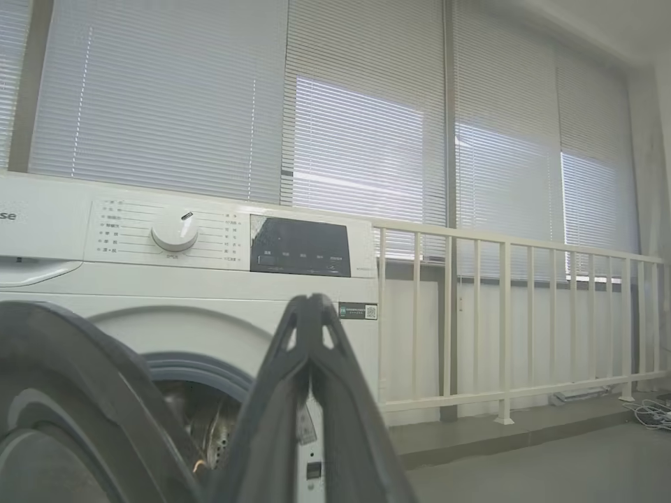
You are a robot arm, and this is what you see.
How far back from the lens is the surface at [617, 359]? Answer: About 1.78 meters.
How far off is the surface at [210, 85] from whoever took this picture? Answer: Its depth is about 1.21 meters.
So how far away from us is the surface at [621, 476] in this picture? Answer: The depth is 1.25 meters.
Of the surface at [226, 142] and the surface at [46, 289], which lies nearer to the camera? Answer: the surface at [46, 289]
From the camera's point of view, is the surface at [390, 384] more than 3 meters away? Write 1 for yes and 0 for no. Answer: 0
